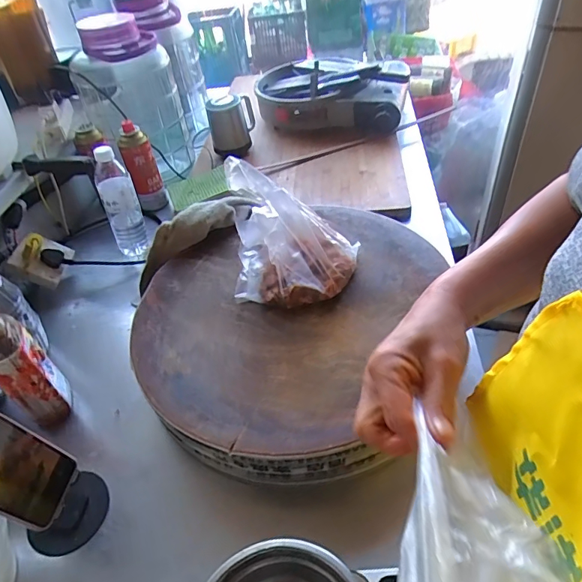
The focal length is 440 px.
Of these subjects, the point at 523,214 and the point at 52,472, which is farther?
the point at 52,472

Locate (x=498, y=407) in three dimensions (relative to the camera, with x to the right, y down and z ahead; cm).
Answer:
(13.0, 7.3, 27.7)

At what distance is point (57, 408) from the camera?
610 millimetres

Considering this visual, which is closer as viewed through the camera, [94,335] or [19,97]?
[94,335]

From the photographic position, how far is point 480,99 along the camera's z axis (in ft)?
7.064

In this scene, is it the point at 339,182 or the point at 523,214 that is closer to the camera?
the point at 523,214

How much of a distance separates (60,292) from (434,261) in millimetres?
669

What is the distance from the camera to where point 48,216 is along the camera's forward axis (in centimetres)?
88.4

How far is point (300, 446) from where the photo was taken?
47.2 cm

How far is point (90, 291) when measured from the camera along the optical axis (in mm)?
847

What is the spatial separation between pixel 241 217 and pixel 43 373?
39.4 centimetres

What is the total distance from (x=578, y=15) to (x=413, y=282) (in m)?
1.066

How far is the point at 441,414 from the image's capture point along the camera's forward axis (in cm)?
28.6

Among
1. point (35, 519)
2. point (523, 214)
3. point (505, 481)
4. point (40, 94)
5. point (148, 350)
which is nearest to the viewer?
point (505, 481)

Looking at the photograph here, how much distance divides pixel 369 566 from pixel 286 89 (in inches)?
45.31

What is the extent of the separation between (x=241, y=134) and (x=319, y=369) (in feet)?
2.604

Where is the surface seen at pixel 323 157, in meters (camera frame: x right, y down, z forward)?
(0.079, -0.322, 1.068)

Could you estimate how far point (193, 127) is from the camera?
127.6 cm

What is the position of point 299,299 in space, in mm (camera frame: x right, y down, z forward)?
(12, 12, 624)

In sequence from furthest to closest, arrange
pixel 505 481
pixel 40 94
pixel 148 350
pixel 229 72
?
pixel 229 72 > pixel 40 94 > pixel 148 350 > pixel 505 481

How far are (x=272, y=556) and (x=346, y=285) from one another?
35.6 centimetres

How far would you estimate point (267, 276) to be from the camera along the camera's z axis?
2.087 feet

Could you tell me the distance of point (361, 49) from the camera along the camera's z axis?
82.10 inches
